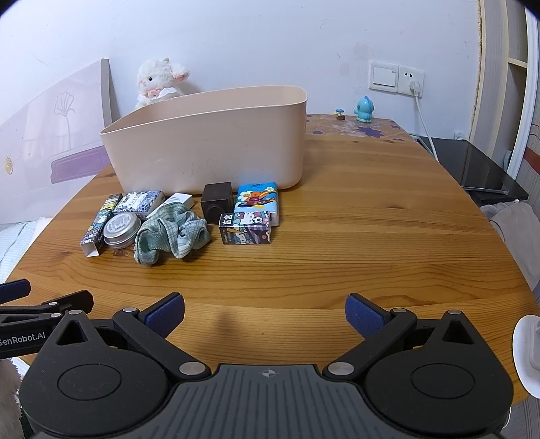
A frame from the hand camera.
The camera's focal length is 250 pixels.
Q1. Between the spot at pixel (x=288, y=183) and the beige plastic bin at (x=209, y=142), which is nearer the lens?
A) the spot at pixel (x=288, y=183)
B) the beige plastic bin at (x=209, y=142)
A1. B)

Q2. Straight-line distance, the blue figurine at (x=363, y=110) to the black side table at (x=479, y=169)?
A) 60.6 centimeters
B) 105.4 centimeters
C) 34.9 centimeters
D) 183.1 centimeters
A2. C)

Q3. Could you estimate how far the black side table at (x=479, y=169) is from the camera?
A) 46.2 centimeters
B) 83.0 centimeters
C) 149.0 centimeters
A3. A)

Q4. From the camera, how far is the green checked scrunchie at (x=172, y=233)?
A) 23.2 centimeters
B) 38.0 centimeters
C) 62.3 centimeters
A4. A)

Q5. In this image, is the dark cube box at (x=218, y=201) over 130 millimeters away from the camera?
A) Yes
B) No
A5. A)

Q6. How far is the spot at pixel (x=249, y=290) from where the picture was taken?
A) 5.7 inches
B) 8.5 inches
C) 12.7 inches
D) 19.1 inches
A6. B)

